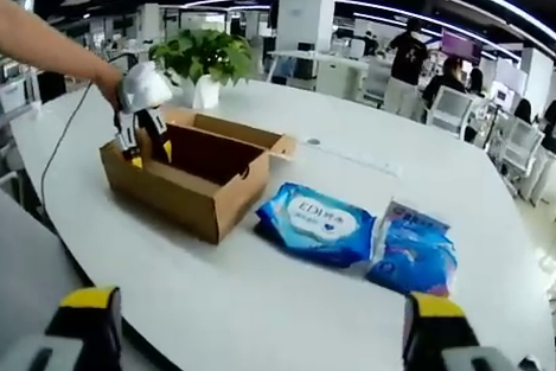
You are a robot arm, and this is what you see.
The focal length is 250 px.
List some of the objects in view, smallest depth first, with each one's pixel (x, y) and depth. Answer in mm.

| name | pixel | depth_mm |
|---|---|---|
| blue plastic package | [415, 257] | 282 |
| blue plastic package | [313, 225] | 355 |
| brown cardboard box | [279, 145] | 443 |
| brown cardboard box | [211, 180] | 487 |
| green potted plant | [204, 61] | 746 |
| white mesh chair | [449, 110] | 2012 |
| white mesh chair | [376, 81] | 2806 |

